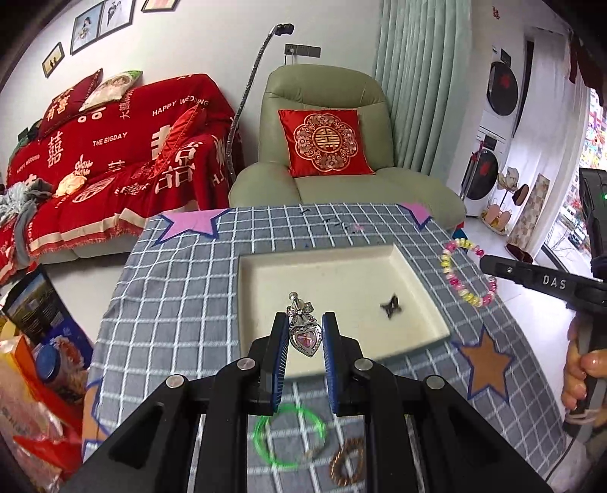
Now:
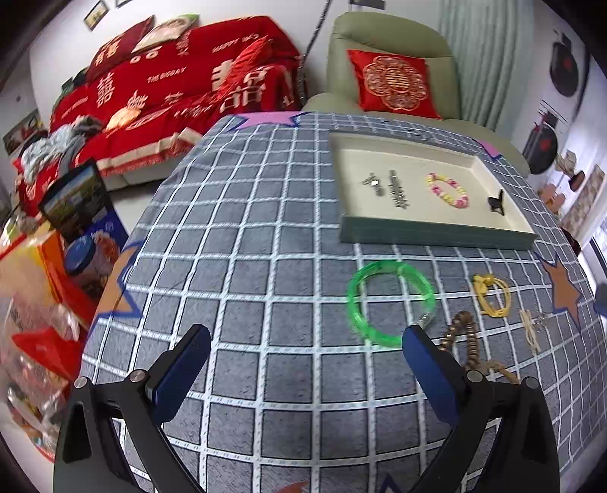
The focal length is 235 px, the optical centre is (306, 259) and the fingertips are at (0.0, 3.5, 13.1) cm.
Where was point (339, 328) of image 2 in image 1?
[252, 456]
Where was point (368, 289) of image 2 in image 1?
[271, 425]
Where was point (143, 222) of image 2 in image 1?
[96, 361]
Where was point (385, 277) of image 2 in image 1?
[285, 415]
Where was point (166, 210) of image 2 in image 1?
[112, 349]
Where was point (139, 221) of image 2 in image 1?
[93, 358]
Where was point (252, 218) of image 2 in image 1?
[179, 365]
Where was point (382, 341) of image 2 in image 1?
[284, 466]
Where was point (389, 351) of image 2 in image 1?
[290, 472]
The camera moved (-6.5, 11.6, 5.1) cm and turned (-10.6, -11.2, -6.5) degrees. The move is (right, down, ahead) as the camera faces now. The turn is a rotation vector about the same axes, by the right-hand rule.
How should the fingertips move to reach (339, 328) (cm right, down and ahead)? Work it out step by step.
In image 1: (252, 456)
Lens distortion: too large to triangulate
Depth ≈ 17.5 cm
Right of the camera ≈ 2.6 cm
Down from the camera ≈ 5.3 cm
From the fingertips = (right, down, depth) − fingertips = (2.6, 5.3, 17.5) − (0.0, 3.5, 13.1) = (2.6, 1.8, 4.4) cm
Between the fingers? no
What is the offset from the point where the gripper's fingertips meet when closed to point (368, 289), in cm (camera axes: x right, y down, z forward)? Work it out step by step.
In image 1: (271, 425)
Lens distortion: too large to triangulate
Depth ≈ 19.6 cm
Right of the camera = (x − centre x) × depth ÷ focal length = (368 − 306) × 19.6 ÷ 235 = 5.2 cm
Down from the camera = (y − centre y) × depth ÷ focal length = (289 − 259) × 19.6 ÷ 235 = 2.5 cm
From the fingertips = (right, down, depth) − fingertips = (5.2, 2.5, 19.6) − (0.0, 3.5, 13.1) = (5.2, -1.0, 6.5) cm
Between the fingers? no
